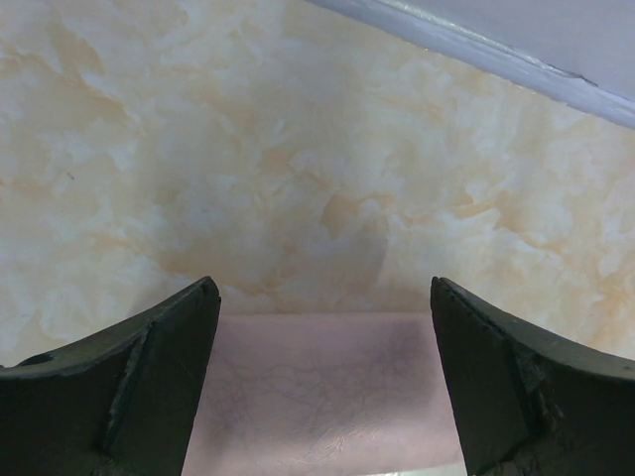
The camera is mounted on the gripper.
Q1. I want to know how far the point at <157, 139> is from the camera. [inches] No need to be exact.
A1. 7

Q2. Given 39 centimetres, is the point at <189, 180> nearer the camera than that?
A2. yes

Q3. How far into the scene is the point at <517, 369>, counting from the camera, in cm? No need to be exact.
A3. 8

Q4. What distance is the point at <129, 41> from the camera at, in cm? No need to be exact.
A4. 17

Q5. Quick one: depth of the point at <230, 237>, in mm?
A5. 171

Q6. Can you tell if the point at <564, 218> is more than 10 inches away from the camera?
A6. no

